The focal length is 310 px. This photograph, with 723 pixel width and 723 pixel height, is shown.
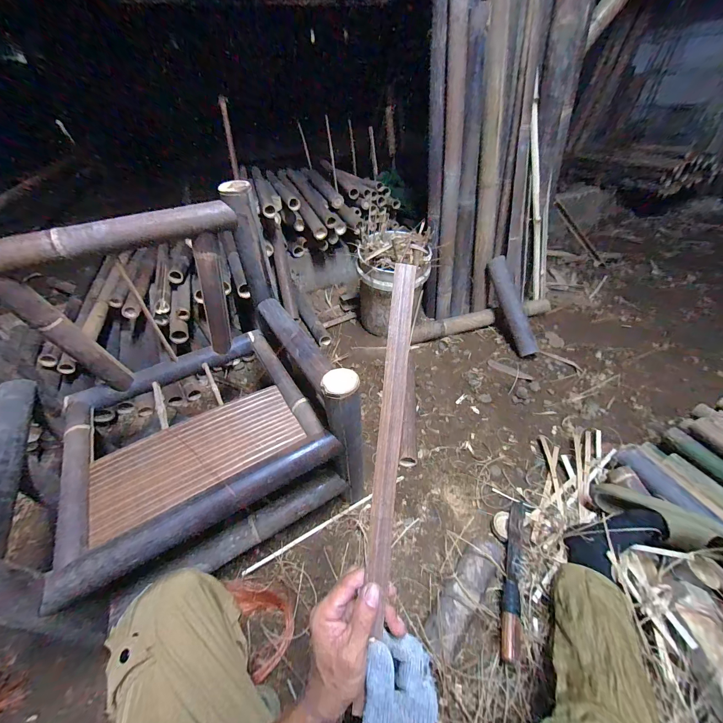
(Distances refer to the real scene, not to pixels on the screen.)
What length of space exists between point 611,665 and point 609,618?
0.288ft

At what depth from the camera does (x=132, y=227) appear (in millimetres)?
639

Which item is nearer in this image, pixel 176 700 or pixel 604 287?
pixel 176 700

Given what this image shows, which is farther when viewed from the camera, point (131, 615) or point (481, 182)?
point (481, 182)

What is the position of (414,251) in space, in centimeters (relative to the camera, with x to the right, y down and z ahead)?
(20.5, -42.6, 119.8)

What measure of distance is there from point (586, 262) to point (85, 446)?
8.018 feet

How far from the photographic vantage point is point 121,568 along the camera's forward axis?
0.507 meters

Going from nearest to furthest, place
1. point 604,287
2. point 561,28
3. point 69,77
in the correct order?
point 69,77 → point 561,28 → point 604,287

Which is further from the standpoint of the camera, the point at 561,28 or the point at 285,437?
the point at 561,28

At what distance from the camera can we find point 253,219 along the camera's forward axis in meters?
0.716

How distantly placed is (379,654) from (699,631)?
737mm

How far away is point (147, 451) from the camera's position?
2.179ft

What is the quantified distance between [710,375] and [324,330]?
149.5cm

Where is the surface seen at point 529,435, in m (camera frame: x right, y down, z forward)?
(0.549, 0.242, 1.015)

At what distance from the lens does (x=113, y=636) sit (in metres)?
0.440

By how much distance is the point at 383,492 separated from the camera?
0.338 meters

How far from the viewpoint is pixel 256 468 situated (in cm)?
61.6

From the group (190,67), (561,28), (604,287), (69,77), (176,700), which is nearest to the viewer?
(176,700)

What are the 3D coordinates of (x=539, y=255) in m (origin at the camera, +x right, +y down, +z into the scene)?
(0.842, -0.498, 1.466)

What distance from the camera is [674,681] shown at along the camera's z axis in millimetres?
570

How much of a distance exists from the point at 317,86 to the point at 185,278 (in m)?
1.425

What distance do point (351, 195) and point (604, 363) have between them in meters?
1.392

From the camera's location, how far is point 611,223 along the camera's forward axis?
7.042 ft
